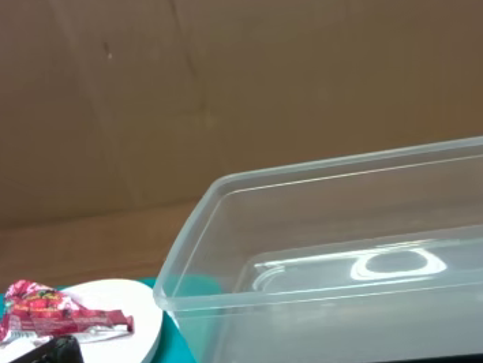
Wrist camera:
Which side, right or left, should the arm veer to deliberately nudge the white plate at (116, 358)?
left

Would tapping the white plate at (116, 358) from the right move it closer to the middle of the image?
no

